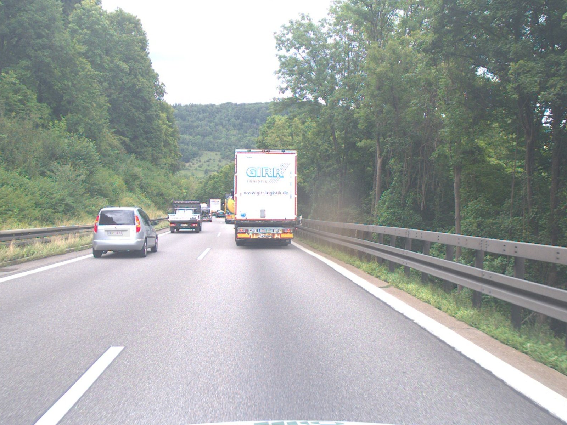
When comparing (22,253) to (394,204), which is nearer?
(22,253)

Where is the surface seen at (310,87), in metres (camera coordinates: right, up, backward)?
(1.97, 8.77, -42.06)

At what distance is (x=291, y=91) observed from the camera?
4446cm

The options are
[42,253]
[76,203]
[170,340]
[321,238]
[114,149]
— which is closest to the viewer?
[170,340]

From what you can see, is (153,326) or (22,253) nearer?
(153,326)

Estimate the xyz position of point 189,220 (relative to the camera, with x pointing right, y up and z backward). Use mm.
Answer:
(-6391, -496, -38638)

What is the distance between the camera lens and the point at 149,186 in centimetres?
6728

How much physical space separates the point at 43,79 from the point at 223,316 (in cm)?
5061

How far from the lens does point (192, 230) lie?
130ft

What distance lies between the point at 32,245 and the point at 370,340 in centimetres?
1442

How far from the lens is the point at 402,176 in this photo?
28.8m

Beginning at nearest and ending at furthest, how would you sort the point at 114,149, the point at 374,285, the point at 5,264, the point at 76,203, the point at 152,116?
the point at 374,285, the point at 5,264, the point at 76,203, the point at 114,149, the point at 152,116

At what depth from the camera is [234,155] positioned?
2229 centimetres

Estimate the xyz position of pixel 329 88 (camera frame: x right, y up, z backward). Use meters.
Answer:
(3.25, 8.47, -41.06)

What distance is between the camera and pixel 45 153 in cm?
4147

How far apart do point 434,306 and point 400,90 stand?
23199 mm

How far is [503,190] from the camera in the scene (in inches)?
910

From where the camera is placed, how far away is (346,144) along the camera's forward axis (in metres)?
45.7

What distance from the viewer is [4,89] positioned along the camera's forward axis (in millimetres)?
48408

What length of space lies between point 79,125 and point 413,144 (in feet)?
119

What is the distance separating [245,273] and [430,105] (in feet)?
52.3

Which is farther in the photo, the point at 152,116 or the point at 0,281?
the point at 152,116

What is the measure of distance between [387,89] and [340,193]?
62.9 feet
